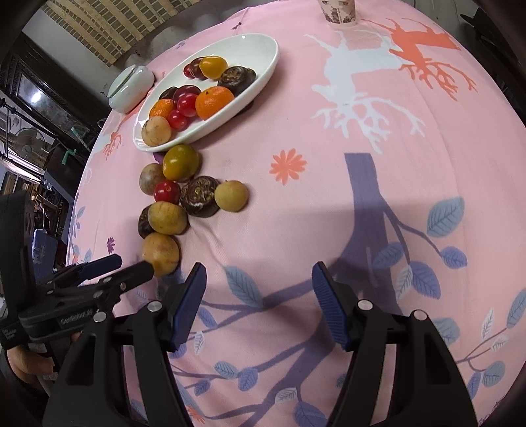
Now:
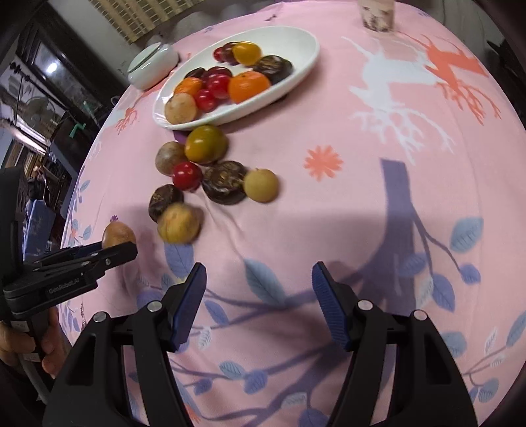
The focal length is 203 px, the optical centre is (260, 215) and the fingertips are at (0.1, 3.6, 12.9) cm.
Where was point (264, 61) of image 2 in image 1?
[227, 74]
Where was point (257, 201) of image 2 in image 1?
[230, 211]
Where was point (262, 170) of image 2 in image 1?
[231, 181]
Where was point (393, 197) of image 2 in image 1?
[359, 190]
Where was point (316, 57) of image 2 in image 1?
[276, 62]
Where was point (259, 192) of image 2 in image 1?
[228, 204]
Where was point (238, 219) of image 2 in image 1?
[215, 230]
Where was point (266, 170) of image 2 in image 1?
[234, 181]
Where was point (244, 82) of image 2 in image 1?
[208, 99]
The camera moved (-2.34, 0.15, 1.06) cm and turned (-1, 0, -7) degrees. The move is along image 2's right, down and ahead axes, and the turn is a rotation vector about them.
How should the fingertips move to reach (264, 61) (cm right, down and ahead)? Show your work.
Same point in image 1: (227, 74)
Lens distortion: too large to triangulate
Estimated depth ≈ 19.0 cm
Right of the camera ≈ 0.5 cm
Down from the camera ≈ -18.2 cm
Offset = (right, down, depth) - fingertips = (0.5, -18.2, 19.0) - (0.1, 3.6, 12.9) = (0.4, -21.8, 6.1) cm
Is that point where the fingertips would close? no
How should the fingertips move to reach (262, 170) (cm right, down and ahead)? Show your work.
Same point in image 1: (231, 181)
Lens distortion: small
Corrected for the turn = (231, 181) rotated by (1, 0, 7) degrees = (235, 174)
Disparity in x = 235 - 262 = -27 px
Pixels from centre = 235 - 260 = -25 px
Depth = (focal length × move right - pixels from centre × move ahead) / disparity = (203 × (-2.34) - (-25) × 1.06) / (-27) = (-475.02 - (-26.5)) / (-27) = -448.52 / (-27) = 16.6 cm
Right of the camera = (x - centre x) × depth / focal length = (262 - 260) × 16.6 / 203 = 0.2 cm
Down from the camera = (y - centre y) × depth / focal length = (170 - 215) × 16.6 / 203 = -3.7 cm
Offset = (right, down, depth) - fingertips = (0.2, -3.7, 16.6) - (0.1, 3.6, 12.9) = (0.1, -7.3, 3.7) cm
Is that point where the fingertips would close? no
